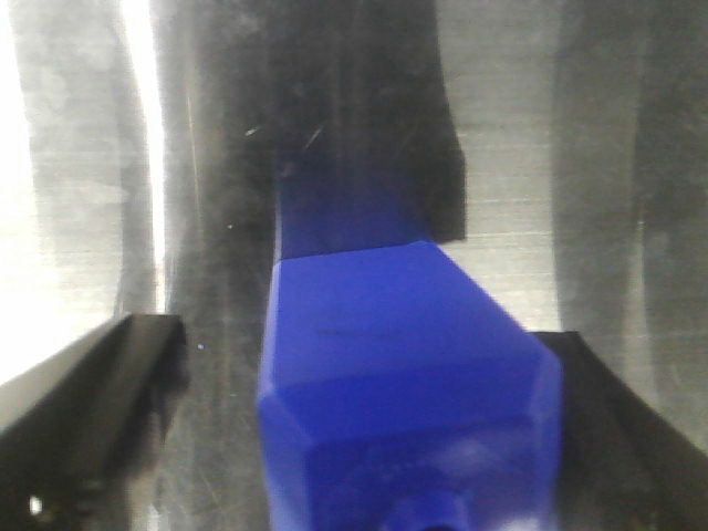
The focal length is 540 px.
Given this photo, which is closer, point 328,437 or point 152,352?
point 328,437

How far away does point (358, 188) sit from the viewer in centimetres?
13.3

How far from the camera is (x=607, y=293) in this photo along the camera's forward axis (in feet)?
0.484

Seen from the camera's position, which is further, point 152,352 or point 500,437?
point 152,352

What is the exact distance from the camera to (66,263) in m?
0.132

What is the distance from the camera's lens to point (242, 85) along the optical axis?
12.5cm

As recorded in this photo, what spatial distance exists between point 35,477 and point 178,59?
0.089 metres

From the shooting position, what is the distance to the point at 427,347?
0.268ft

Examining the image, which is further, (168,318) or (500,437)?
(168,318)

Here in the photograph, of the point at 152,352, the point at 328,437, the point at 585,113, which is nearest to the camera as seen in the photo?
the point at 328,437

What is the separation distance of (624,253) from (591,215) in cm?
1.5

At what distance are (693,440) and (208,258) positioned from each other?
15.0 cm

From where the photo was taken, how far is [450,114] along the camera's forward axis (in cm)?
13.1

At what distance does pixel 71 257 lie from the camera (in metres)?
0.132

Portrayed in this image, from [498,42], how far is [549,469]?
9.5 cm

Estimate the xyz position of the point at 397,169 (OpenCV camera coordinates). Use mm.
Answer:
(14, -17, 133)

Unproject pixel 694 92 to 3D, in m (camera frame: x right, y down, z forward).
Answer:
(0.089, -0.037, 0.138)

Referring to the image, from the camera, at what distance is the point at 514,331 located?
0.085 meters

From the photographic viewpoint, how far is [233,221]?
0.132 meters

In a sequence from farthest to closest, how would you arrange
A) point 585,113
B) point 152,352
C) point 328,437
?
point 585,113 > point 152,352 > point 328,437

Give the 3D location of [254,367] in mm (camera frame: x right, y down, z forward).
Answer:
(-22, 33, 141)

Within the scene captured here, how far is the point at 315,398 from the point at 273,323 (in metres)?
0.027

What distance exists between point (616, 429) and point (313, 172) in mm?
82
